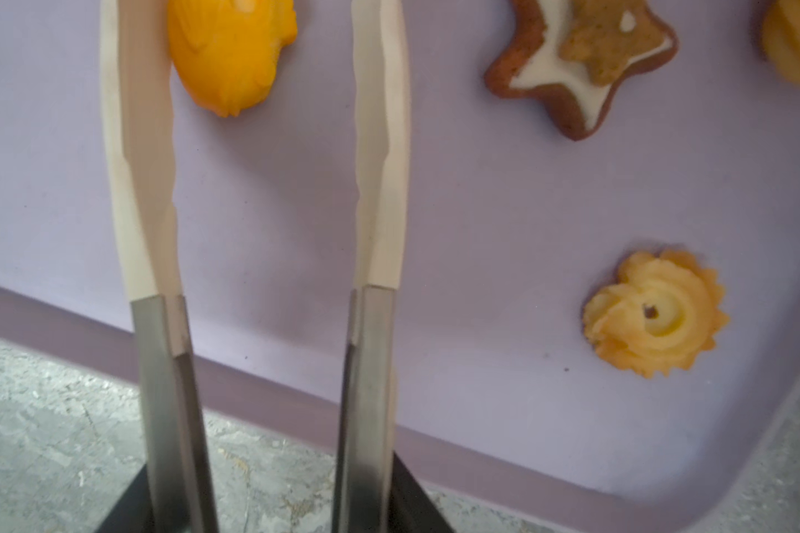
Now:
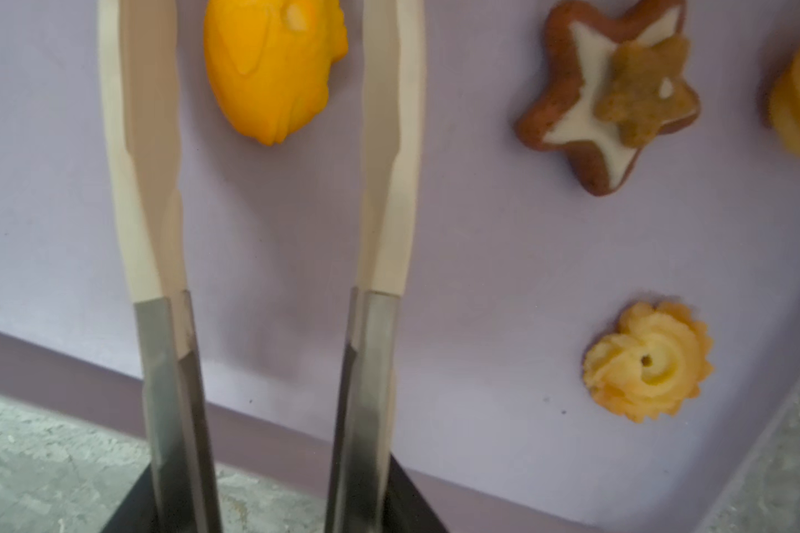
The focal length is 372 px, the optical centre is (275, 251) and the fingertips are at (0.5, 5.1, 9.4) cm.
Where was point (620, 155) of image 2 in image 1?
[592, 95]
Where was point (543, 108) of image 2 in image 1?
[508, 55]
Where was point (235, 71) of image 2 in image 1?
[188, 45]
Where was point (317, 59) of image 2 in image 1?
[264, 38]
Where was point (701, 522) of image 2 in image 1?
[732, 488]
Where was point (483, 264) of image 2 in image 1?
[467, 217]
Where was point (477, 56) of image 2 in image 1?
[443, 13]
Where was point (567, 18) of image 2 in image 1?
out of view
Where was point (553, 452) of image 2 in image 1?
[561, 413]
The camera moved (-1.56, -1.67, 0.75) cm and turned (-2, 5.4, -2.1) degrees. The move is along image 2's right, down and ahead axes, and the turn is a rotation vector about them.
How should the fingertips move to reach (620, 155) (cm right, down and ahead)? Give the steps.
Same point in image 1: (592, 95)
Lens distortion: small
Without the rotation = (592, 95) rotated by (2, -5.4, 2.1) degrees = (545, 102)
Disparity in x = 545 − 620 = -75 px
Pixels from centre = 545 − 275 = 270 px
Depth = (focal length × move right − pixels from centre × move ahead) / disparity = (372 × (-1.56) − 270 × 0.75) / (-75) = (-580.32 − 202.5) / (-75) = -782.82 / (-75) = 10.4 cm
Right of the camera ≈ 9.7 cm
Down from the camera ≈ -2.5 cm
Offset = (right, down, depth) − fingertips = (9.7, -2.5, 10.4) − (0.5, 5.1, 9.4) = (9.2, -7.6, 1.0) cm
If I closed now, would that point be between the fingertips? no
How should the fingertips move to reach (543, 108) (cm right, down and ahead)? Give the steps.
Same point in image 1: (508, 55)
Lens distortion: small
Without the rotation = (508, 55) rotated by (2, -5.4, 2.1) degrees = (472, 57)
Disparity in x = 472 − 543 = -71 px
Pixels from centre = 472 − 275 = 197 px
Depth = (focal length × move right − pixels from centre × move ahead) / disparity = (372 × (-1.56) − 197 × 0.75) / (-71) = (-580.32 − 147.75) / (-71) = -728.07 / (-71) = 10.3 cm
Right of the camera ≈ 7.5 cm
Down from the camera ≈ -3.7 cm
Offset = (right, down, depth) − fingertips = (7.5, -3.7, 10.3) − (0.5, 5.1, 9.4) = (7.0, -8.8, 0.9) cm
If I closed now, would that point be between the fingertips? no
